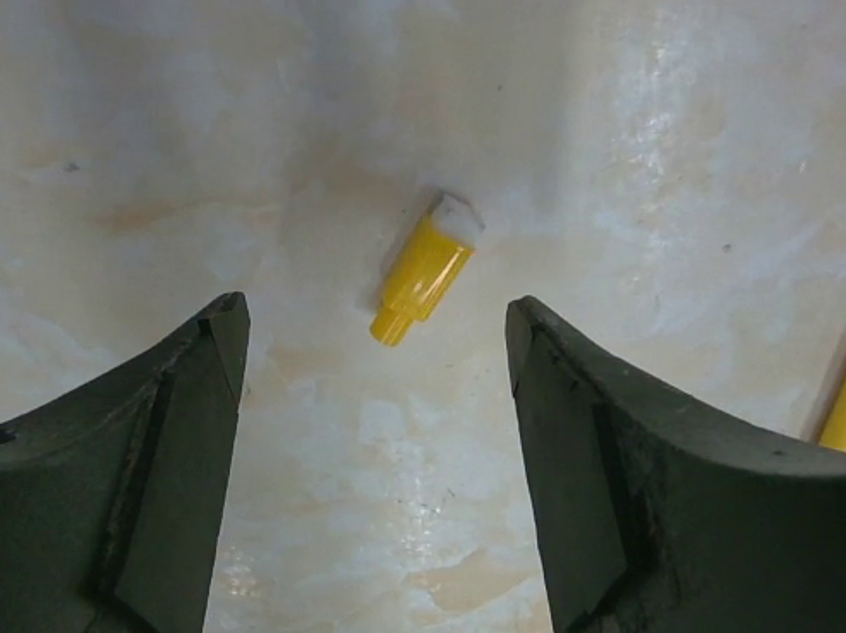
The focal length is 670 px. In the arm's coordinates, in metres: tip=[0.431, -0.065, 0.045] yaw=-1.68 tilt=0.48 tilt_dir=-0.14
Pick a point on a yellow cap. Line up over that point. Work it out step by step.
Yellow cap: at (392, 323)
Where the gripper would land: (379, 262)
Error right in the image ~ 0.004 m
Error up in the image ~ -0.014 m
Image right, in the arm's axes = (cos(yaw), sin(yaw)) = (cos(-1.68), sin(-1.68)) = (-0.109, -0.994)
Image up, in the arm's axes = (-sin(yaw), cos(yaw)) = (0.994, -0.109)
Move = error right * image right + error up * image up = 0.004 * (-0.109, -0.994) + (-0.014) * (0.994, -0.109) = (-0.014, -0.002) m
New position = tip + move = (0.431, -0.065) + (-0.014, -0.002) = (0.417, -0.067) m
Distance to move = sqrt((-0.014)**2 + (-0.002)**2) = 0.014 m
Lined up already (within 0.02 m)? 0.014 < 0.02, so yes
